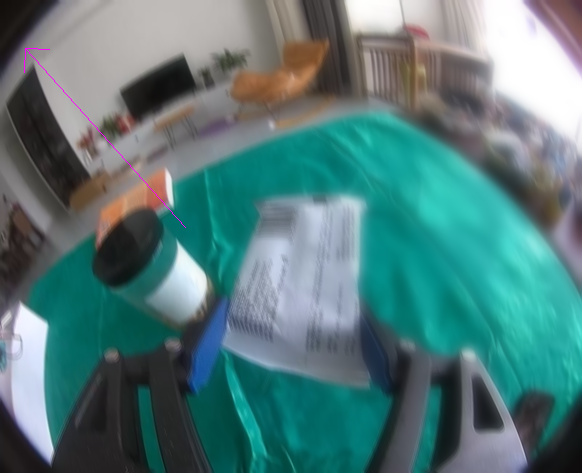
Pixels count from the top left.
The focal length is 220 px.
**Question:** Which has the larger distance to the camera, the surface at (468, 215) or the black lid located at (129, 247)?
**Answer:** surface at (468, 215)

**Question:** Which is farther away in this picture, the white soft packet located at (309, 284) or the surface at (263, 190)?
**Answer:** surface at (263, 190)

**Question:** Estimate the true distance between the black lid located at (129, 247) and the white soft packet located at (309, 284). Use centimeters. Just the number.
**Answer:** 15.1

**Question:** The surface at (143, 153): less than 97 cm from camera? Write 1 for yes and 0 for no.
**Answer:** 0

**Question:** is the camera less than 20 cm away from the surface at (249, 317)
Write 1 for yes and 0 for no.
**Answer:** 1

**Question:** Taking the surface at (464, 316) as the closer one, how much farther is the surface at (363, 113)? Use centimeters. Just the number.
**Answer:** 145.8

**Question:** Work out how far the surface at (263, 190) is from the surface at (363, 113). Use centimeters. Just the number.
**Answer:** 176.1

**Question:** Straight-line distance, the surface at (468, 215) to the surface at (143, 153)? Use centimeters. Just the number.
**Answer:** 299.0

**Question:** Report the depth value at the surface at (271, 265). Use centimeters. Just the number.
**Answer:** 12.3

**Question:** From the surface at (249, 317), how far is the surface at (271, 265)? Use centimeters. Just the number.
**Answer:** 3.1

